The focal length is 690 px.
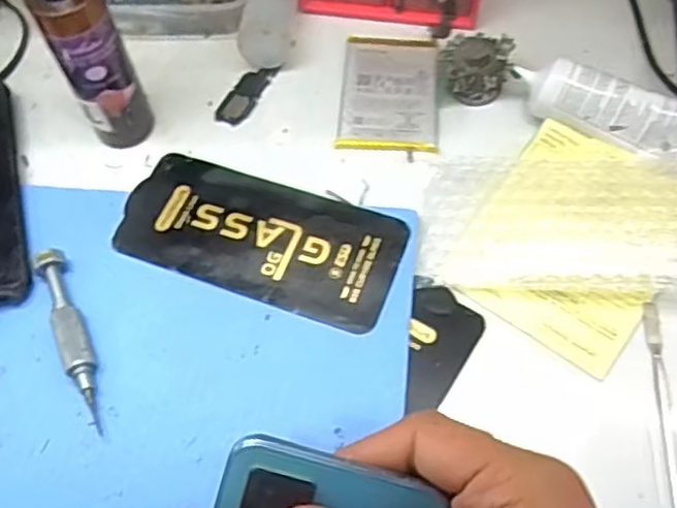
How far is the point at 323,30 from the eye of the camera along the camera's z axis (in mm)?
482

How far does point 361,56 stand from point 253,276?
0.180 m

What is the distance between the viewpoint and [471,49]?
439mm

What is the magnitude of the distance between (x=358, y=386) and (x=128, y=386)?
119 mm

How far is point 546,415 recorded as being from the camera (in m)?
0.353

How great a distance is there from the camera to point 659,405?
0.346m

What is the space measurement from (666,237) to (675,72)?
148 millimetres

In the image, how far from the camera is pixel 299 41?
476mm

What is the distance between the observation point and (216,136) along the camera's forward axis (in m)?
0.443

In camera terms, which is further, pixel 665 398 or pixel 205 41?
pixel 205 41

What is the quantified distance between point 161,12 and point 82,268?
0.199m

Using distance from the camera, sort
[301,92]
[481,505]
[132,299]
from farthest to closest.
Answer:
[301,92]
[132,299]
[481,505]

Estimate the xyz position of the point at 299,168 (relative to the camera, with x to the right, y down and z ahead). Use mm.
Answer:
(-24, -53, 428)

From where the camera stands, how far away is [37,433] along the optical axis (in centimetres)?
34.9

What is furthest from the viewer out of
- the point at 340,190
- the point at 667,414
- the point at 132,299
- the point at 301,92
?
the point at 301,92

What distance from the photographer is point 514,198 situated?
15.58 inches

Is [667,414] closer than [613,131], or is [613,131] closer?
[667,414]

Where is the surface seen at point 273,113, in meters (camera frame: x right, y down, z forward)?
(-0.042, -0.092, 0.453)

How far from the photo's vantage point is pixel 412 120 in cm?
43.9

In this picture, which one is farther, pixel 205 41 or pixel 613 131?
pixel 205 41

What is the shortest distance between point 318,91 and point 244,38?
5.8cm

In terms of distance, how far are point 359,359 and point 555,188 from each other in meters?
0.153

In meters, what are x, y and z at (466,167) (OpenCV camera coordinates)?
(0.077, -0.052, 0.416)
